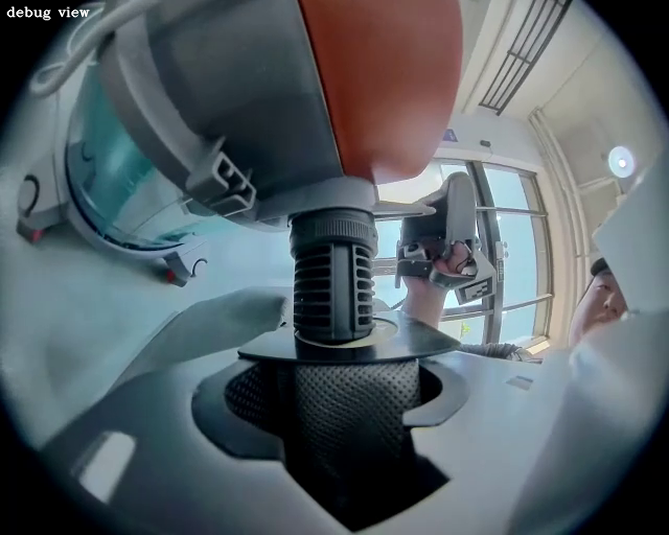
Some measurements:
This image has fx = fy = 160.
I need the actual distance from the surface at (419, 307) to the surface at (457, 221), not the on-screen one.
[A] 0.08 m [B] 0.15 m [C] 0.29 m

[B] 0.15 m

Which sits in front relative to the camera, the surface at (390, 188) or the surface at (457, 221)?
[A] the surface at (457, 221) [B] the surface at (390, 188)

[A] the surface at (457, 221)

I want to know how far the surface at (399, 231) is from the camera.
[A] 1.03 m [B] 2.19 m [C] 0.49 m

[B] 2.19 m

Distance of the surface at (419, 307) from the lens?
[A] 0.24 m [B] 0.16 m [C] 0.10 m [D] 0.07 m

[A] 0.24 m

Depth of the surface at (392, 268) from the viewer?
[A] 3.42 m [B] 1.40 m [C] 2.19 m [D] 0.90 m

[C] 2.19 m

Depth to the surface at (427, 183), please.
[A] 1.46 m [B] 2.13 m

[B] 2.13 m

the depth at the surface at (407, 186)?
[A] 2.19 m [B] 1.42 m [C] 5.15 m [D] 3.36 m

[A] 2.19 m

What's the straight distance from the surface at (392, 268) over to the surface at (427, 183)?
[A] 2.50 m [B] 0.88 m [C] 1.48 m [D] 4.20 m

[C] 1.48 m

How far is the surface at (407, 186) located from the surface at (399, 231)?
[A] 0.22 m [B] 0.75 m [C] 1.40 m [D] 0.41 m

[B] 0.75 m

